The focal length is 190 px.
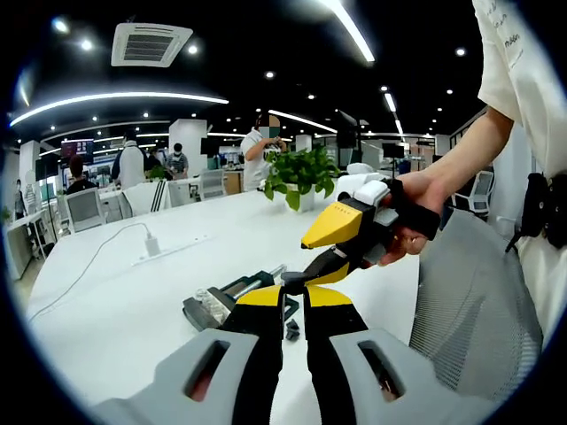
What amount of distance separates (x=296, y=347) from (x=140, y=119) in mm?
6048

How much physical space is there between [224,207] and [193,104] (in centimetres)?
467.8

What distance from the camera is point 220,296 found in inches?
9.38

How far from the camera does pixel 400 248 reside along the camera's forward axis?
0.645 ft

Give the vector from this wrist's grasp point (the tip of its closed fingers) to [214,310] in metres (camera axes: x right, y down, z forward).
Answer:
(-0.102, 0.079, 0.089)

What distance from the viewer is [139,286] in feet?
0.911

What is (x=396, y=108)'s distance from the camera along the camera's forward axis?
4272 mm

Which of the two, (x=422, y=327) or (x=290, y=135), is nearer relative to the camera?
(x=422, y=327)

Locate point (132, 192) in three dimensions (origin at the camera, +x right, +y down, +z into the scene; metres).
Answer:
(-0.920, -0.076, 0.808)

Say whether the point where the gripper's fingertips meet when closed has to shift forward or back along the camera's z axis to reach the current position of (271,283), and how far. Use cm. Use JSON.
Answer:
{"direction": "forward", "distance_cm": 17.7}

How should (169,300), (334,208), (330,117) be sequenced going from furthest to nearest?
1. (330,117)
2. (169,300)
3. (334,208)

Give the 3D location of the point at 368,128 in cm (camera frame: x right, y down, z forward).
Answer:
(256.6, -250.4, 537.4)

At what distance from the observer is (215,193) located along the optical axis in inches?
121.44

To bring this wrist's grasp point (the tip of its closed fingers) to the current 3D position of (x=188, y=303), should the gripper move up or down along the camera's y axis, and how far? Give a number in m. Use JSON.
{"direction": "down", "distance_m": 0.082}

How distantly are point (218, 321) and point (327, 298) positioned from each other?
0.175 meters

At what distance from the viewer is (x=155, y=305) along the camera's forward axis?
238mm

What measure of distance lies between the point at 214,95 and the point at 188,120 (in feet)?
4.798

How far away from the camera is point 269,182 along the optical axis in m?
0.813

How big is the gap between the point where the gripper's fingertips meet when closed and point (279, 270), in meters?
0.221

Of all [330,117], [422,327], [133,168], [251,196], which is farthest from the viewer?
[330,117]

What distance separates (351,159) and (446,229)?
1.820 meters

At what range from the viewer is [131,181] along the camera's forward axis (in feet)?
5.272

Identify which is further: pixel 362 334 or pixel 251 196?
pixel 251 196

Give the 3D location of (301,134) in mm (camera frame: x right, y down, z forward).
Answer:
(364, -2259, 5625)

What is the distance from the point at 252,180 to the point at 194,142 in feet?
14.120

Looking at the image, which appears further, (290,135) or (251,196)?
(290,135)

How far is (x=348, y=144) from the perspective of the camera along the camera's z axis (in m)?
2.050
